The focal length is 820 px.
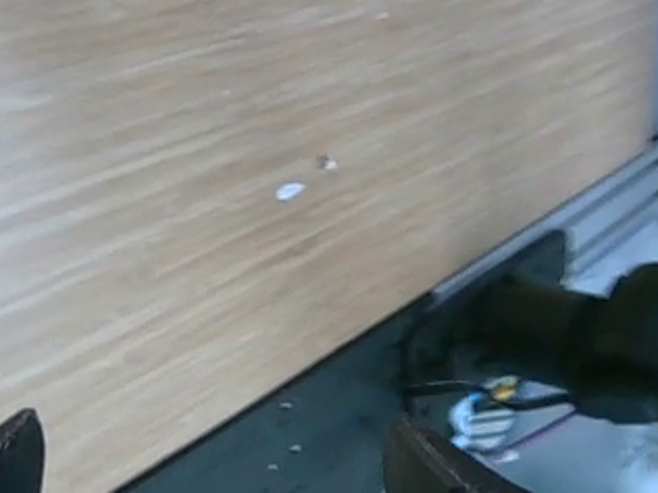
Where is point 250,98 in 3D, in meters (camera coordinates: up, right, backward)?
(0.064, -0.035, -0.363)

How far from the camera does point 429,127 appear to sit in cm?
47.3

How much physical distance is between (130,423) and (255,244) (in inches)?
3.95

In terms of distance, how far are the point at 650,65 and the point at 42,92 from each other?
1.807 ft

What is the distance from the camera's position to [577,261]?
650 millimetres

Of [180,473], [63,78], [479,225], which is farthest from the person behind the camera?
[479,225]

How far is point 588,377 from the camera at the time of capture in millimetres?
473

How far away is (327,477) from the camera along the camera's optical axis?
443 millimetres

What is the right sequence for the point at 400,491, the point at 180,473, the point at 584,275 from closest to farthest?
1. the point at 400,491
2. the point at 180,473
3. the point at 584,275

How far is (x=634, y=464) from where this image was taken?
0.797m

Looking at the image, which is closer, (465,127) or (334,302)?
(334,302)

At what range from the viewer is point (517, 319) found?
0.514 meters

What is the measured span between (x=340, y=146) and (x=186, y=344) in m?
0.130

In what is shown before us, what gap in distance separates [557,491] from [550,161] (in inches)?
11.15

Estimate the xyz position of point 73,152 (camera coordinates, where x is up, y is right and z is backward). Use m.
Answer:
(0.035, -0.094, -0.298)

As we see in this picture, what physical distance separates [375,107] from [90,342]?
0.199 metres

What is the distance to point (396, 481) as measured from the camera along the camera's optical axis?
137 millimetres

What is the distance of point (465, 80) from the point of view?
493mm

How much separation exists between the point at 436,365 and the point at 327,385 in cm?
9.4

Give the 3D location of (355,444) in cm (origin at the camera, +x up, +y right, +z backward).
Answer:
(-11.2, 1.4, -45.8)

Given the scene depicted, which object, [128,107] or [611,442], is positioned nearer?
[128,107]

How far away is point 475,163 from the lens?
20.41 inches

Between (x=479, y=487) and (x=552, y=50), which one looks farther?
(x=552, y=50)
